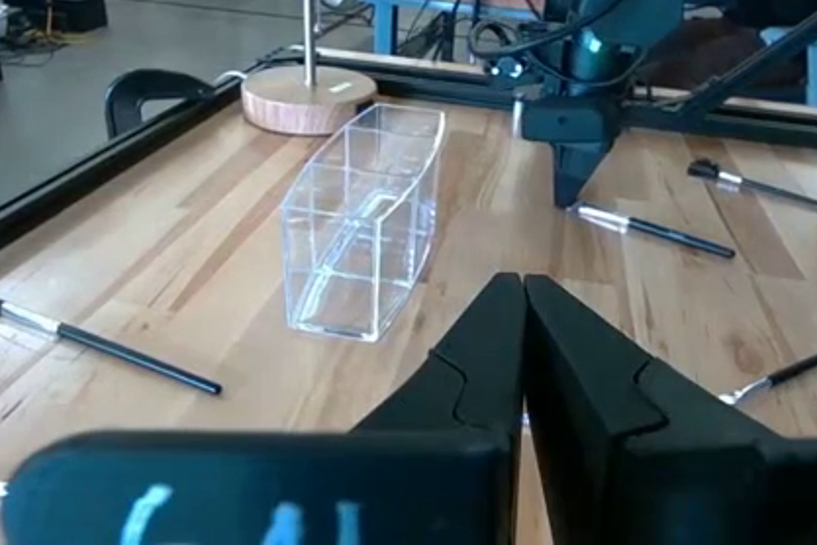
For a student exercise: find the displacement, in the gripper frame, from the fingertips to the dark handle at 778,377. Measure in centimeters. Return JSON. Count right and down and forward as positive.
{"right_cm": 16.0, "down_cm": 15.9, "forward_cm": 20.1}
